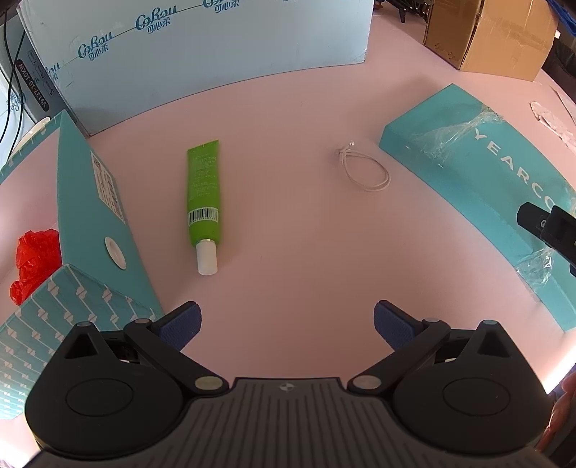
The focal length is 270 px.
<question>At what distance from the camera does the teal box at (98, 201) appear in mm? Roughly is fine. Spell it out.</question>
<answer>One hundred seventy-nine millimetres</answer>
<question>From the camera, how far is the tall light-blue carton at (201, 54) in mm? Roughly is fine. Spell it out.</question>
<answer>Two hundred seventy-eight millimetres</answer>
<question>The green tube at (203, 193) is how far from the camera in mm? Roughly is fine. Spell it out.</question>
<answer>Two hundred thirty-five millimetres</answer>
<question>Depth of the point at (454, 42) from the viewer in mm? Roughly is fine. Spell it out.</question>
<answer>Three hundred thirty-seven millimetres</answer>
<question>Let me know the depth of the point at (430, 185). In mm, please. Roughly is fine. Spell it out.</question>
<answer>Two hundred forty-four millimetres</answer>
<question>Let me check the distance from the teal box at (98, 201) to the green tube at (203, 193). In mm, please. Roughly is fine. Spell it out.</question>
<answer>Ninety-six millimetres</answer>
<question>how far the point at (355, 310) from the tall light-blue carton at (201, 54)
In mm, please. Roughly is fine. Spell it out.</question>
<answer>Three hundred fifty millimetres</answer>
<question>How much farther from the viewer is the point at (406, 181) than the point at (355, 310) in mm? Roughly is fine. Spell it out.</question>
<answer>Fifty-two millimetres</answer>
